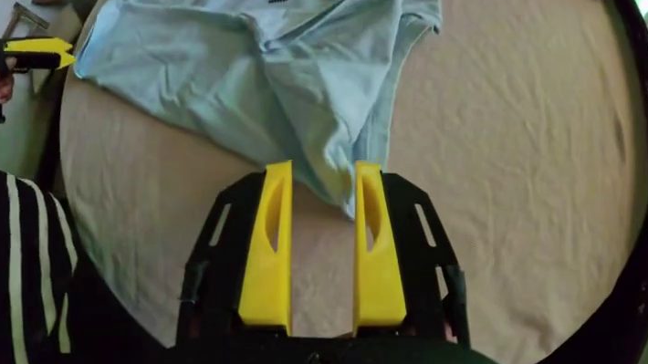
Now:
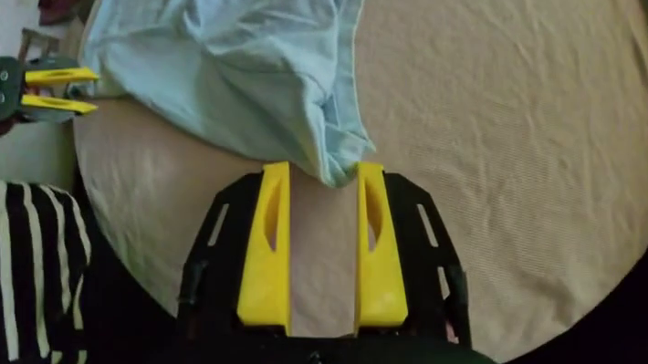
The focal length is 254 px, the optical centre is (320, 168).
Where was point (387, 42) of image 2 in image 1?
[421, 106]
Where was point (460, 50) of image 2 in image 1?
[481, 122]
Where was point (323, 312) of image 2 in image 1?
hidden
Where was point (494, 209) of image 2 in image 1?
[496, 258]
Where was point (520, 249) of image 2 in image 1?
[514, 291]
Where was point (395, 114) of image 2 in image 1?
[424, 173]
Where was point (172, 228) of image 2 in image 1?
[176, 257]
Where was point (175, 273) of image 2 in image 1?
[175, 303]
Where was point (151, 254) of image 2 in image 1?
[146, 280]
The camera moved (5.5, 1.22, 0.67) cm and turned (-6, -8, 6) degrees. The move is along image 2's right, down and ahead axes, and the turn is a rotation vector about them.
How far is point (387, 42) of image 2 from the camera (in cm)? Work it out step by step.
In image 1: (421, 106)
Lens distortion: too large to triangulate
Depth by eye ~ 17.4 cm
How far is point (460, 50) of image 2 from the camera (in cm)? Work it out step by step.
In image 1: (481, 122)
Lens distortion: too large to triangulate
Depth by eye ~ 15.8 cm
